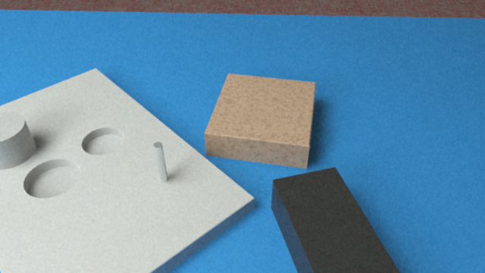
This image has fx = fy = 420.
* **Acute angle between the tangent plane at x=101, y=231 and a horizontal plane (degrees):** 0°
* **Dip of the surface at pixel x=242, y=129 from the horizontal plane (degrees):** 0°
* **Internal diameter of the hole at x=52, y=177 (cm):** 4 centimetres
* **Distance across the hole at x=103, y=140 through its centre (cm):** 3 centimetres
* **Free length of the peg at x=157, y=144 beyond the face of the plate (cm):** 3 centimetres
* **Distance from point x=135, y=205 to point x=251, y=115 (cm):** 11 centimetres
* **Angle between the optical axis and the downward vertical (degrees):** 49°
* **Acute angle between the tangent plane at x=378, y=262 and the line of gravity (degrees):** 90°
